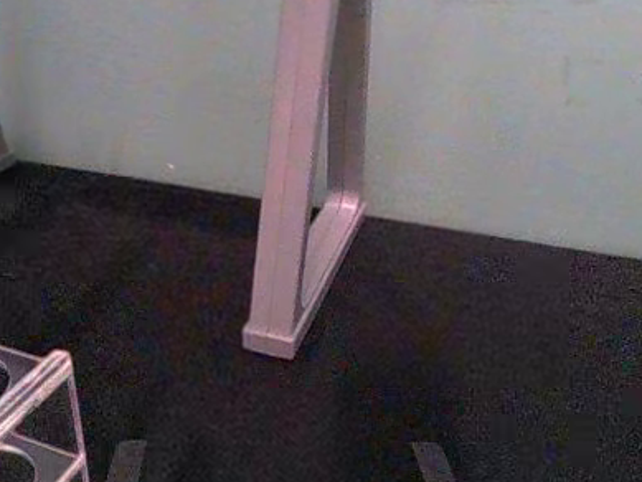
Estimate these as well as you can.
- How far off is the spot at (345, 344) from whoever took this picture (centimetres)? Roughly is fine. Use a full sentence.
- The distance between the camera and the spot at (345, 344) comes out to 32 cm.
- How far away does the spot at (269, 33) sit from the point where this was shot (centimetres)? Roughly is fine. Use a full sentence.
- The spot at (269, 33) is at a depth of 42 cm.
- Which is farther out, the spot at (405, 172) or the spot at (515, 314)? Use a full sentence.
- Given the spot at (405, 172) and the spot at (515, 314), the farther one from the lens is the spot at (405, 172).
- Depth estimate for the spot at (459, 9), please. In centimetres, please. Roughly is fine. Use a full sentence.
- The depth of the spot at (459, 9) is 39 cm.
